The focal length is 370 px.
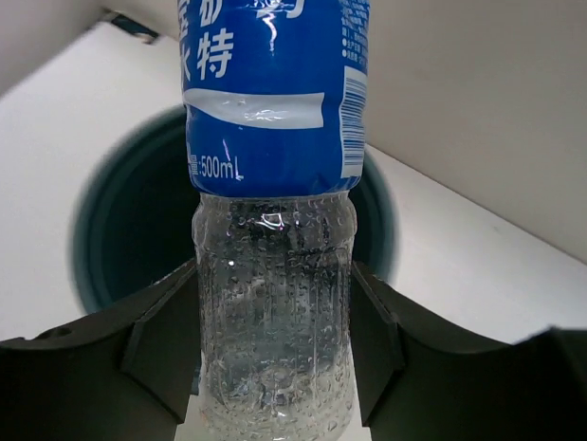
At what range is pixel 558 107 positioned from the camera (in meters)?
0.388

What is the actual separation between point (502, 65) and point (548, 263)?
306 mm

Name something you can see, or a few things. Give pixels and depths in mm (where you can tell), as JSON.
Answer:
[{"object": "blue-label bottle", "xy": [274, 280]}, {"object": "bin", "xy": [132, 232], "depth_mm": 352}]

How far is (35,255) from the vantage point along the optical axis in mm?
507

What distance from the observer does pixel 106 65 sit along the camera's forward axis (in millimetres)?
667

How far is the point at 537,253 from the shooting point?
53.5 centimetres

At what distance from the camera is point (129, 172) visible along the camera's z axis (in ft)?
1.070

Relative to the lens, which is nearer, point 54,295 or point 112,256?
point 112,256

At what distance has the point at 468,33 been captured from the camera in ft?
1.245

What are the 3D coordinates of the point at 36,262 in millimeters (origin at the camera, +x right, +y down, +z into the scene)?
(-352, 57, 502)

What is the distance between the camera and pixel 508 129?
438 millimetres

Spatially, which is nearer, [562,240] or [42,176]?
[562,240]

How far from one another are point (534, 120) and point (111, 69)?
0.665 metres

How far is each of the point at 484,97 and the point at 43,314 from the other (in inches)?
23.76

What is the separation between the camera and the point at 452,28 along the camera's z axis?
15.09 inches

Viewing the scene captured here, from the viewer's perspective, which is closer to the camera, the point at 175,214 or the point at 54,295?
the point at 175,214

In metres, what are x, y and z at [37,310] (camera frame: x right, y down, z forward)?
(-0.332, 0.117, 0.474)

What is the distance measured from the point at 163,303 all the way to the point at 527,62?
0.423m
